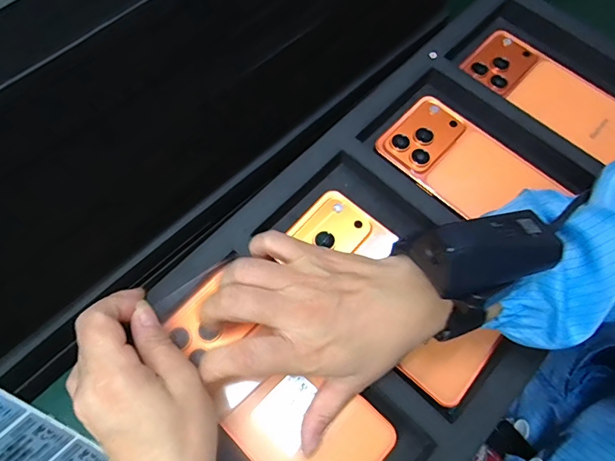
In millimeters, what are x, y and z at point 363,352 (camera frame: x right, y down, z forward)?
(32, 69, 242)

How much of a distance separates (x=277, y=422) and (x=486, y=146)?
26.7cm

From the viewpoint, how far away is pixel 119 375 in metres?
0.21

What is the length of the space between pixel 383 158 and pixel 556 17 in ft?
0.71

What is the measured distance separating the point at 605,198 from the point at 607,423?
0.490ft

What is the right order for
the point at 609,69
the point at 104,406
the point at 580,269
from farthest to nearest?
the point at 609,69 > the point at 580,269 > the point at 104,406

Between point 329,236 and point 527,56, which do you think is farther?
point 527,56

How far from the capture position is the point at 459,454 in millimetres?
259

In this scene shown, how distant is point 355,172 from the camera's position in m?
0.35

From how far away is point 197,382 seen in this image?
236 millimetres

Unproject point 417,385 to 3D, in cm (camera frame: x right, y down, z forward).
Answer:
(7.3, 10.2, 28.3)

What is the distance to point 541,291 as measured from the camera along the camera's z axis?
23.9 cm

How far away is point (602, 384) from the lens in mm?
424

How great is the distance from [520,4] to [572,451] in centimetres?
37.7

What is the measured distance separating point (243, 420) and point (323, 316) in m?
0.09

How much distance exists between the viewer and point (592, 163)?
13.24 inches

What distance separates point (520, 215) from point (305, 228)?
0.15m

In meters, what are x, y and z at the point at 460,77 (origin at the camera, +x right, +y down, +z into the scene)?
(0.130, -0.131, 0.367)

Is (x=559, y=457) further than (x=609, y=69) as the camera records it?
No

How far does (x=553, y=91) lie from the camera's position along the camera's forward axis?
37.7 centimetres

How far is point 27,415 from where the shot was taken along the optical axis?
20.1cm

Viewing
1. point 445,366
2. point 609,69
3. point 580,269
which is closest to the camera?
point 580,269

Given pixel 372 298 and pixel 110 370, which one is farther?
pixel 372 298
